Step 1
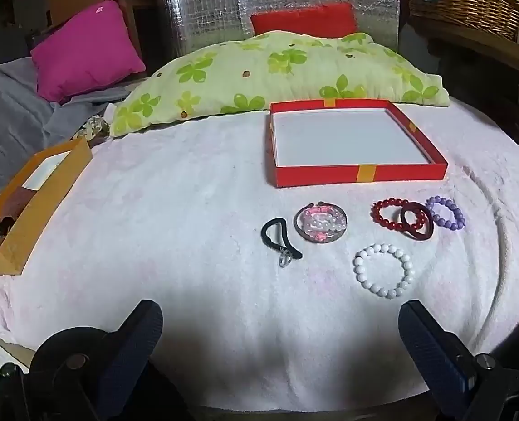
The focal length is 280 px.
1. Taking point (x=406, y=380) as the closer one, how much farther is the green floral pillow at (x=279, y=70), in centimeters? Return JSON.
{"result_cm": 37.7}
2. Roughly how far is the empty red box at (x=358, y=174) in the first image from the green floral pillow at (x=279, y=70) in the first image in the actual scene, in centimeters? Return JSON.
{"result_cm": 37.7}
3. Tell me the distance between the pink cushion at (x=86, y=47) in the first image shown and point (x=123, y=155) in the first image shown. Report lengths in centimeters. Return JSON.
{"result_cm": 52.9}
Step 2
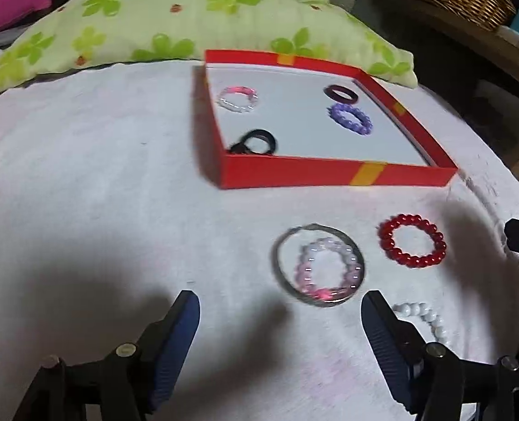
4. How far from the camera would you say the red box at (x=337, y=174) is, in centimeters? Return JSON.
{"result_cm": 22.5}
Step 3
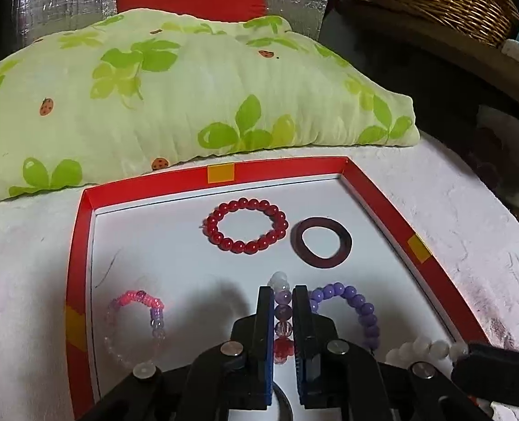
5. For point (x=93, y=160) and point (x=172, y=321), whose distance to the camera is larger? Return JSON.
{"result": "point (x=93, y=160)"}
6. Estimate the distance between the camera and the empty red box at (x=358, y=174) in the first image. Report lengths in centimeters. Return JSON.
{"result_cm": 36.5}
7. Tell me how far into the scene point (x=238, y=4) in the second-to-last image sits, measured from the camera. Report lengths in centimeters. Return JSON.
{"result_cm": 38.8}
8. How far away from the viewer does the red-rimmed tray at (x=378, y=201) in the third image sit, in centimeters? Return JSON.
{"result_cm": 25.3}
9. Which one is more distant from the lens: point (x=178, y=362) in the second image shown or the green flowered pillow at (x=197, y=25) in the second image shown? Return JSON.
{"result": "green flowered pillow at (x=197, y=25) in the second image shown"}
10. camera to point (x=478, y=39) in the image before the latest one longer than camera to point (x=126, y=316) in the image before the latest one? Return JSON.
{"result": true}
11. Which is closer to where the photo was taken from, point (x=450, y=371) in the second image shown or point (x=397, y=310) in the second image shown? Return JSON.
{"result": "point (x=450, y=371) in the second image shown"}
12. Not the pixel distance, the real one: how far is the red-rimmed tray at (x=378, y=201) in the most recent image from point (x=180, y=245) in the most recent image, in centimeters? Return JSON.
{"result_cm": 18.6}
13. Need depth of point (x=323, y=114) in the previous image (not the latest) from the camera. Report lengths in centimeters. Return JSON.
{"result_cm": 31.7}
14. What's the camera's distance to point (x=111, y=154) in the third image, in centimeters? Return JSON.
{"result_cm": 25.0}
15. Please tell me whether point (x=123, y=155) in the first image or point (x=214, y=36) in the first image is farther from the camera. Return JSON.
{"result": "point (x=214, y=36) in the first image"}
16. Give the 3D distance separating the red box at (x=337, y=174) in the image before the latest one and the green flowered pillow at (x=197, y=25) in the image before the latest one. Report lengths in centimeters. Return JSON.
{"result_cm": 35.0}
